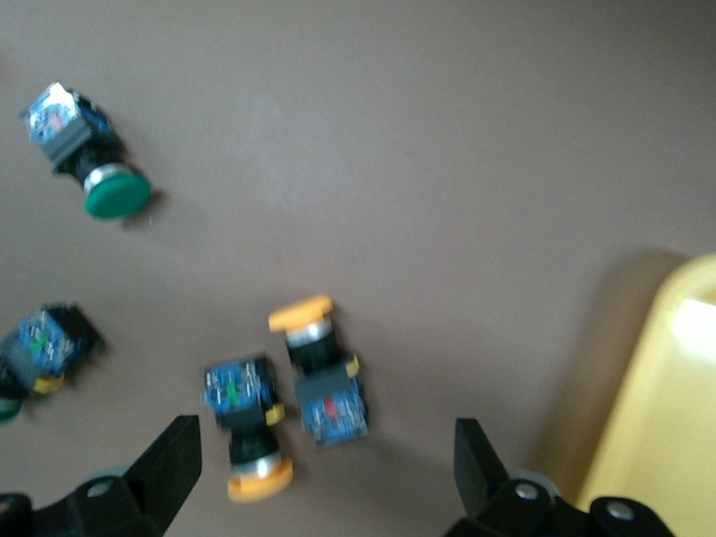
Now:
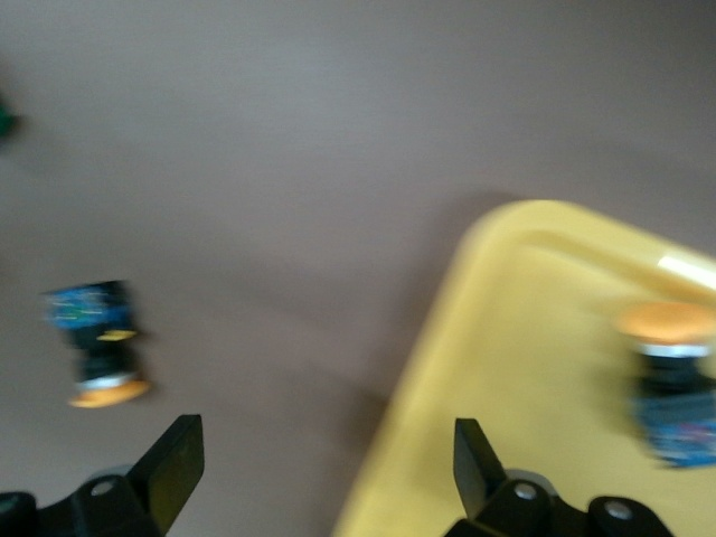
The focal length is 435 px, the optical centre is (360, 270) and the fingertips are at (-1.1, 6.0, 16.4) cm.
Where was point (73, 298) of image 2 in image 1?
[223, 375]
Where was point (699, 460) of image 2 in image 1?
out of view
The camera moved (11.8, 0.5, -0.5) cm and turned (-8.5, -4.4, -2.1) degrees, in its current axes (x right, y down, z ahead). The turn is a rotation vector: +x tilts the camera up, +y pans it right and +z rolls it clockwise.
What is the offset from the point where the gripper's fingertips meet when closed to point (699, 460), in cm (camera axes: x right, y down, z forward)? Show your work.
Match in image 1: out of view, so can't triangulate
Estimated depth ≈ 21.7 cm
Right of the camera ≈ 17.1 cm
Down from the camera ≈ 9.6 cm
From the fingertips = (right, down, depth) - fingertips = (17.1, 9.6, 21.7) - (-1.1, 6.0, 16.4) = (18.2, 3.6, 5.3) cm
Between the fingers? no
